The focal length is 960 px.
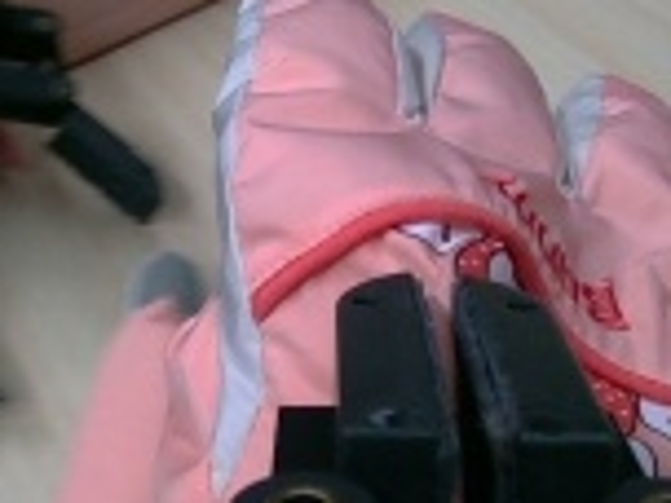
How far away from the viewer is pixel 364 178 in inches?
4.79

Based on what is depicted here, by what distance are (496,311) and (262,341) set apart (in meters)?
0.029

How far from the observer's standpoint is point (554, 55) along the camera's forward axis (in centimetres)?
34.3

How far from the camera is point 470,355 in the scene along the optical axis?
0.091m

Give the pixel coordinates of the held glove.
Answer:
[554,209]

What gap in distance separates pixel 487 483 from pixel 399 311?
0.071ft

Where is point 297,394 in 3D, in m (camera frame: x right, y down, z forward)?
(-0.004, 0.015, 0.101)

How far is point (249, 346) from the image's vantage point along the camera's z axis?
0.367 ft

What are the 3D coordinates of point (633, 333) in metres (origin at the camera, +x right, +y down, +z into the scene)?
(0.039, 0.011, 0.124)

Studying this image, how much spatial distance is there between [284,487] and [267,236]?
0.180 feet

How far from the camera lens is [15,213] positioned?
0.337 metres

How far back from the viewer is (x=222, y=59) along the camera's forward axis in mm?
372

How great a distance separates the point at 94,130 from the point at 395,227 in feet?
0.681

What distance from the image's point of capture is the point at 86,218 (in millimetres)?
329

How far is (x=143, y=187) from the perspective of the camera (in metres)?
0.305
